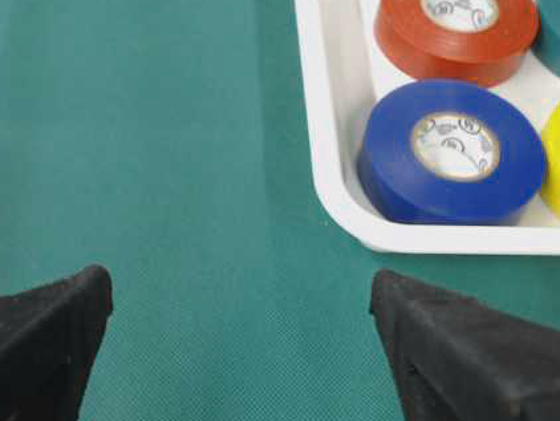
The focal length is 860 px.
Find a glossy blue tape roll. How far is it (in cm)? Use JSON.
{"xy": [453, 154], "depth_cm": 36.2}
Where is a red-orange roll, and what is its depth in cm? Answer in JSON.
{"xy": [455, 20], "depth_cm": 40.2}
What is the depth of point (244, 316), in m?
0.322
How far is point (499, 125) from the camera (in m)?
0.364
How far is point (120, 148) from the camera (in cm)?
36.2
